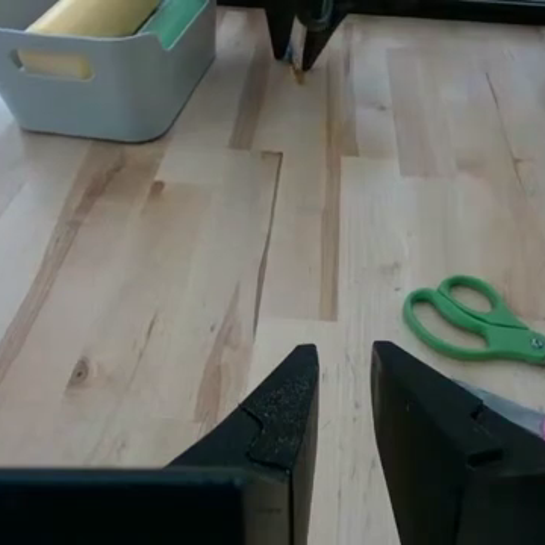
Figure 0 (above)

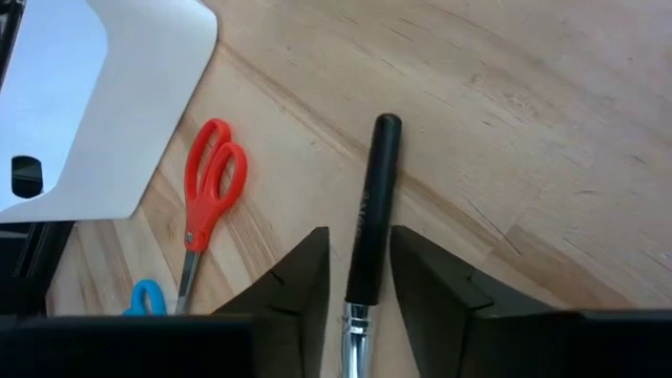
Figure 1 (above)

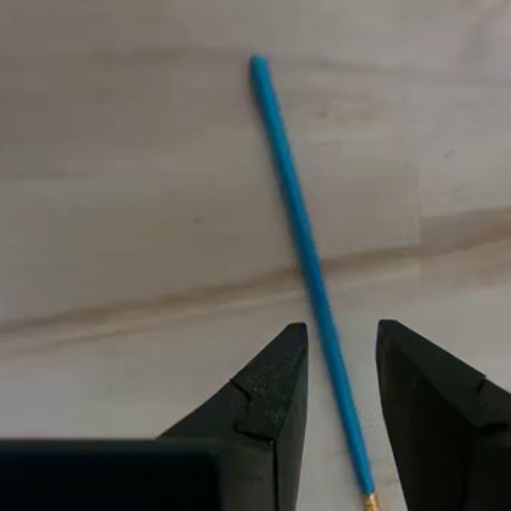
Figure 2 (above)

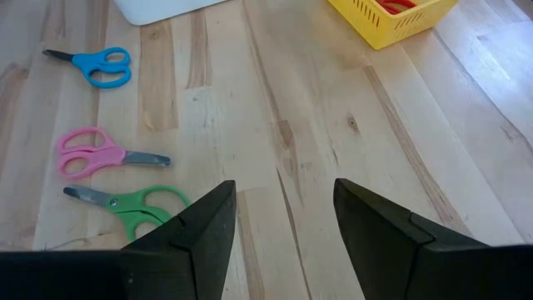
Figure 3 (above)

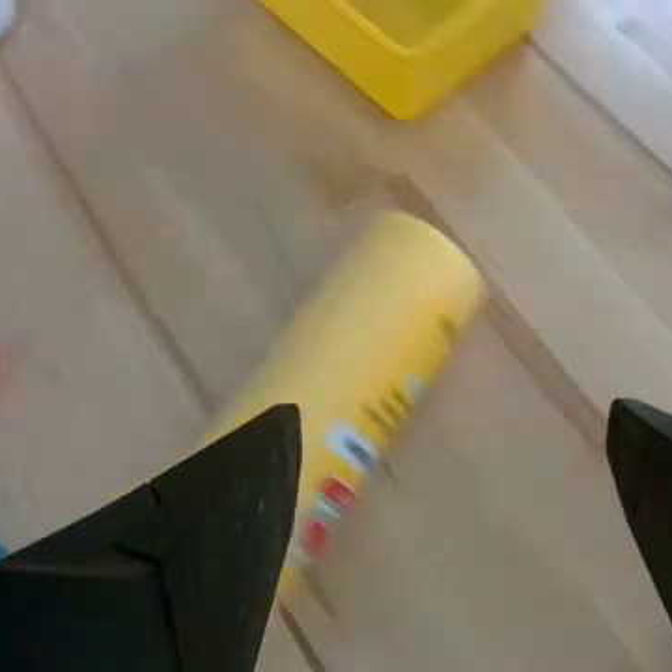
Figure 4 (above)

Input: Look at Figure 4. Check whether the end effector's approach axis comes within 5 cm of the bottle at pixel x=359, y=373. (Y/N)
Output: Y
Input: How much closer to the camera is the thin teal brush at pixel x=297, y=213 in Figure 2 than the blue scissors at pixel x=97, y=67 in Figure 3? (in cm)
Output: 19.7 cm
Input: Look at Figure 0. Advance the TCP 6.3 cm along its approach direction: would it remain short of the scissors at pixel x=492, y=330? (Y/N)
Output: Y
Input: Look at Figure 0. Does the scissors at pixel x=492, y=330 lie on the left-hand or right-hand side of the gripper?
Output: right
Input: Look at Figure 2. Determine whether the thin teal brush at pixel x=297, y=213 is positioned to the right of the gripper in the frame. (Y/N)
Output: N
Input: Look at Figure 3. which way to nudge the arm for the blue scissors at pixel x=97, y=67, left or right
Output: left
